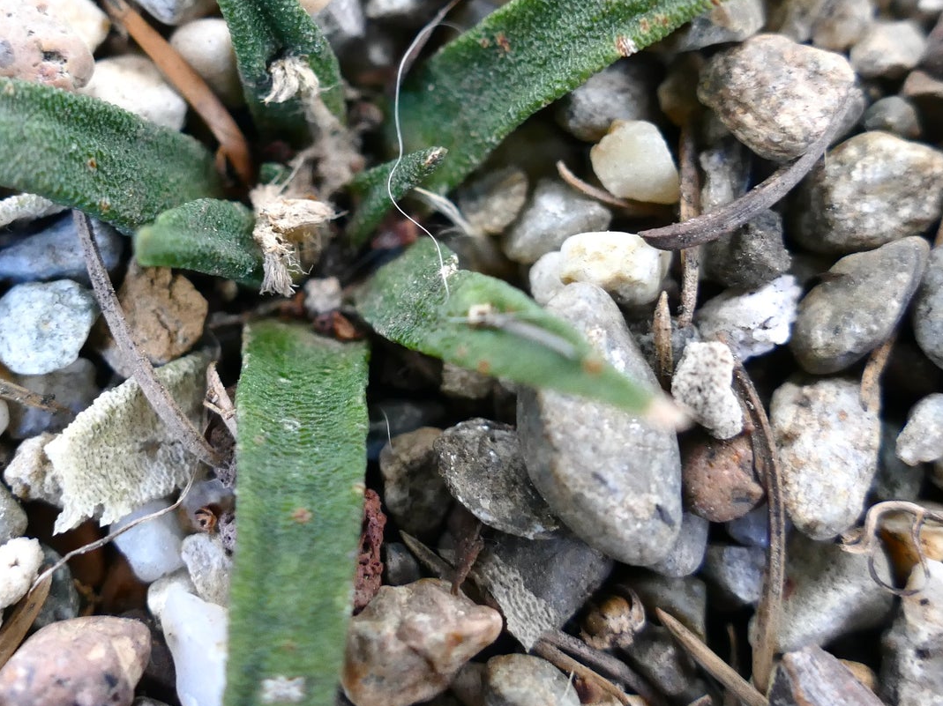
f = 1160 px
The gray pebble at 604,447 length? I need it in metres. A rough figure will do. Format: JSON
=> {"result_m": 0.02}
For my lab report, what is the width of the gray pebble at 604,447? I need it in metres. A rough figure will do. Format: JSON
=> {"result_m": 0.01}
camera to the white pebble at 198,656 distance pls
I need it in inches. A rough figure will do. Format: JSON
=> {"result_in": 3}
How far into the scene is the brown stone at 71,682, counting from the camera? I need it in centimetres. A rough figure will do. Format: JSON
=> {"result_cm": 7}
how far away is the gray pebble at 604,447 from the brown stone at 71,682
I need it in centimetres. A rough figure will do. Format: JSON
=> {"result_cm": 4}
